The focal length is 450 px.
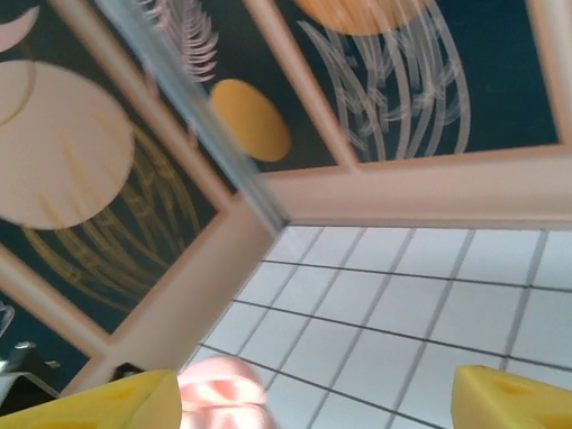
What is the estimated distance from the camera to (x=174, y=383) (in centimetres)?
9.0

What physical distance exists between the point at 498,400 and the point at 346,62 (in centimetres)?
59.6

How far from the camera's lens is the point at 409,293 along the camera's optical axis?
2.041 ft

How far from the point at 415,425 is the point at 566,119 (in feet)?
1.271

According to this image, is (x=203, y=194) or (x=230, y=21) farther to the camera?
(x=203, y=194)

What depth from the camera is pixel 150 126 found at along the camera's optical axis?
0.807 m

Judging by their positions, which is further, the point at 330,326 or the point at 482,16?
the point at 330,326

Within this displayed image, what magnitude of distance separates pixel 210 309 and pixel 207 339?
0.078 m

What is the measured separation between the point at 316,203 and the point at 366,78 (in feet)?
1.095

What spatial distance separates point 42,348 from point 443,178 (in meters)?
0.664

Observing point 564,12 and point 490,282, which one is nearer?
point 564,12

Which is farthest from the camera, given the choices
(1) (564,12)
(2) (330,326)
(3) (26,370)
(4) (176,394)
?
(2) (330,326)

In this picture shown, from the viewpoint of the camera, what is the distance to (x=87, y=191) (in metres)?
0.734

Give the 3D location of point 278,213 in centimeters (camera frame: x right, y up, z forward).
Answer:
(-1.6, 0.1, 98.1)

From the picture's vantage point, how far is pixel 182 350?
2.659 ft

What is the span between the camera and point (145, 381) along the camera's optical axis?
8.3 cm

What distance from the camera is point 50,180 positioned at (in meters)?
0.697

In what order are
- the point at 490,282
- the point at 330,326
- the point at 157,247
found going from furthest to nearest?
1. the point at 157,247
2. the point at 330,326
3. the point at 490,282

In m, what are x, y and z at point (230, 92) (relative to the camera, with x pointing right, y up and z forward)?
(-0.097, 0.216, 0.798)

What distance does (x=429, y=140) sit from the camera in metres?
0.628

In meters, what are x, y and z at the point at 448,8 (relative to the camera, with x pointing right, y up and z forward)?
(0.180, 0.228, 0.486)

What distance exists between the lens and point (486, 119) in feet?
1.820

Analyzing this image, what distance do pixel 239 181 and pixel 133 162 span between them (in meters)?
0.225
